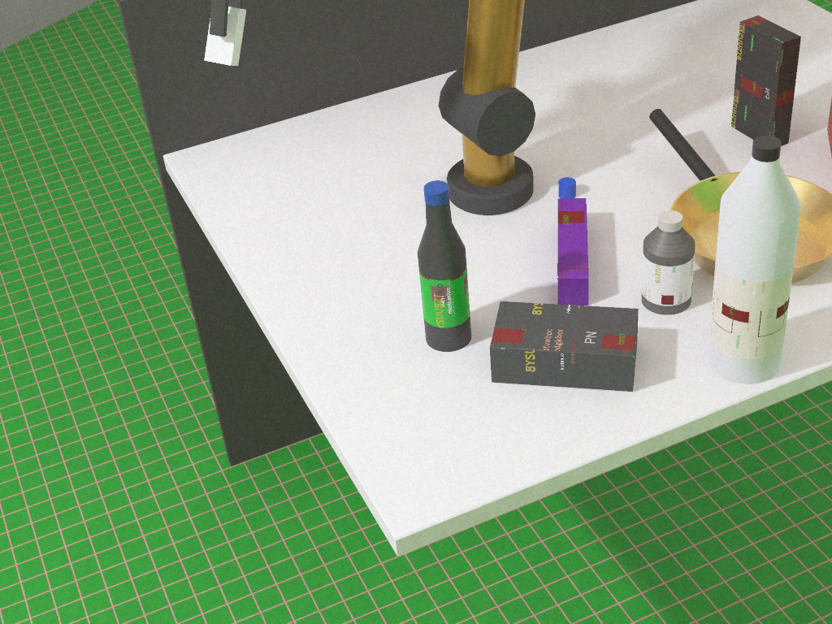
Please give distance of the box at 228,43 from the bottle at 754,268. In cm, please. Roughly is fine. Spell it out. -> Sixty-eight centimetres
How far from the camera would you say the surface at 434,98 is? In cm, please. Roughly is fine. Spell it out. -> Two hundred fourteen centimetres
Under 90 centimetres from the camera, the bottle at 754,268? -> No
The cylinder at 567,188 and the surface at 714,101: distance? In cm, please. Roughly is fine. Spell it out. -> Thirty-eight centimetres
